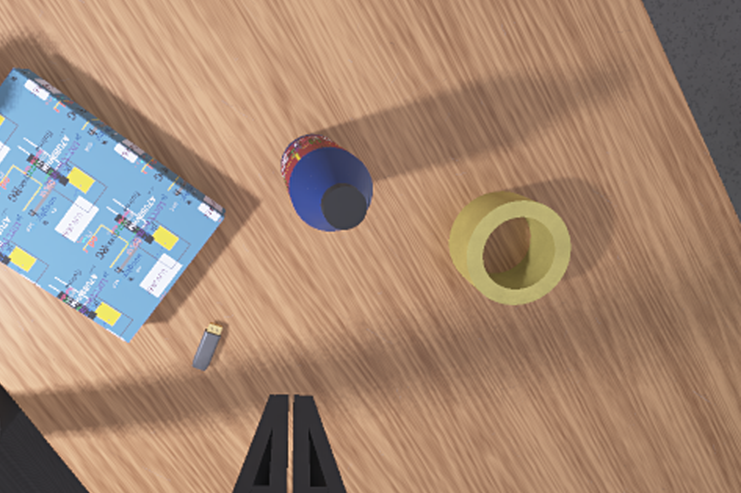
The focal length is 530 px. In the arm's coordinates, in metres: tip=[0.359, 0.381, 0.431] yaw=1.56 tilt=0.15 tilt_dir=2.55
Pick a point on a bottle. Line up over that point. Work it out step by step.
Bottle: pixel (320, 179)
Going straight down, the gripper lands at: (258, 147)
Offset right in the picture: about 0.043 m
Offset up in the picture: about -0.005 m
Picture right, in the arm's axes = (cos(yaw), sin(yaw)) = (cos(1.56), sin(1.56)) = (0.011, 1.000)
Picture up, in the arm's axes = (-sin(yaw), cos(yaw)) = (-1.000, 0.011)
Move = offset right * picture right + offset up * picture up = 0.043 * (0.011, 1.000) + (-0.005) * (-1.000, 0.011) = (0.005, 0.043) m
Goal = tip + move = (0.359, 0.381) + (0.005, 0.043) = (0.364, 0.424) m
Length of the move = sqrt(0.005^2 + 0.043^2) = 0.043 m
Lined up before the move (within 0.02 m)? 0.043 >= 0.02, so no
